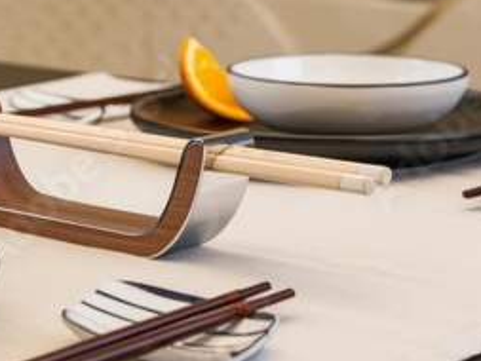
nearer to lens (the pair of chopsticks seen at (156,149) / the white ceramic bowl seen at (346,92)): The pair of chopsticks
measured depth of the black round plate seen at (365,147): 101.7cm
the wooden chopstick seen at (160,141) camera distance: 88.8cm
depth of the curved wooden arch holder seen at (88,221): 90.6cm
